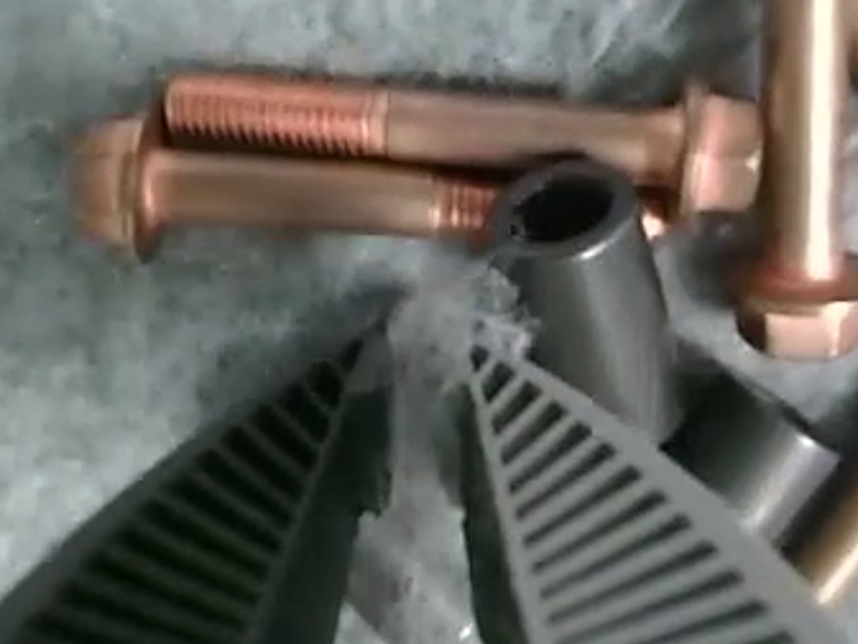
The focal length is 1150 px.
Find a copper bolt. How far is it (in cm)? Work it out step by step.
Location: (693, 149)
Endpoints: (173, 137), (758, 152)
Span in pixels = √((758 − 173)² + (152 − 137)²) = 585 px
Physical span ≈ 7.3 cm
Distance from the camera = focal length × physical span / span in pixels = 1150 × 7.3 / 585 = 14.4 cm
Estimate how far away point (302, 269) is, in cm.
15.2
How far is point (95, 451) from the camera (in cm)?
15.6
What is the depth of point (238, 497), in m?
0.11
